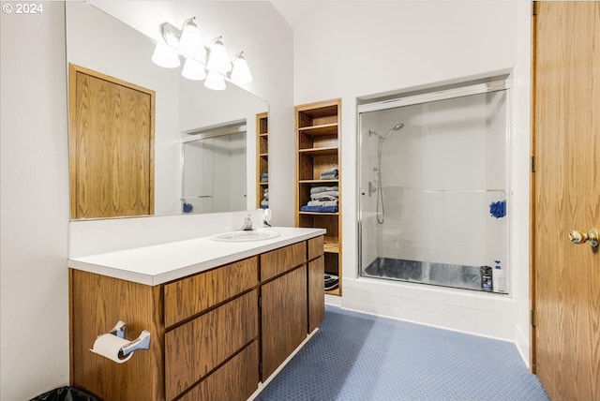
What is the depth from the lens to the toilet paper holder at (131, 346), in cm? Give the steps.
Edges: (118, 351), (150, 340)
Actual size parallel to the image plane: about 11.2 cm
Size in pixels = sqrt((150 - 118)^2 + (351 - 340)^2) = 34 px
Focal length: about 270 px
Distance from the camera = focal length * actual size / size in pixels = 270 * 11.2 / 34 = 88.9 cm
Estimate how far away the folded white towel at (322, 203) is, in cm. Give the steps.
Edges: (307, 203), (337, 203)
Actual size parallel to the image plane: about 30.7 cm
Size in pixels = 337 - 307 = 30 px
Distance from the camera = focal length * actual size / size in pixels = 270 * 30.7 / 30 = 276.3 cm
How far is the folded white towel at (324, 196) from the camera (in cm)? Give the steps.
Edges: (310, 196), (338, 195)
Actual size parallel to the image plane: about 29.5 cm
Size in pixels = sqrt((338 - 310)^2 + (196 - 195)^2) = 28 px
Distance from the camera = focal length * actual size / size in pixels = 270 * 29.5 / 28 = 284.5 cm
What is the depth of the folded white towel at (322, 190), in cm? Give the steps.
Edges: (310, 191), (338, 188)
Actual size parallel to the image plane: about 30.0 cm
Size in pixels = sqrt((338 - 310)^2 + (191 - 188)^2) = 28 px
Distance from the camera = focal length * actual size / size in pixels = 270 * 30.0 / 28 = 289.3 cm
